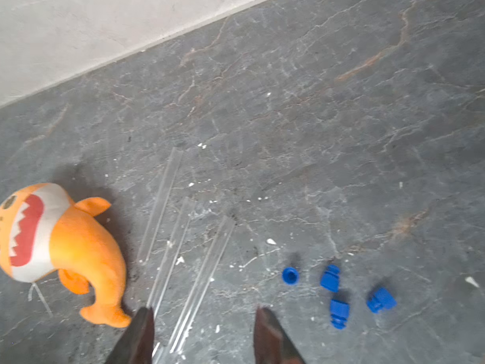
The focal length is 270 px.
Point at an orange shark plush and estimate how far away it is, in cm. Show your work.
Pixel: (47, 234)
Endpoints: (0, 205), (125, 276)
Apparent size = √((125 − 0)² + (276 − 205)²) = 144 px
Actual size ≈ 18.4 cm
Distance = focal length × actual size / apparent size = 270 × 18.4 / 144 = 34.5 cm
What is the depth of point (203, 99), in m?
0.389
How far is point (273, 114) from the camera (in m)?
0.334
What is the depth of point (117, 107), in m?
0.462
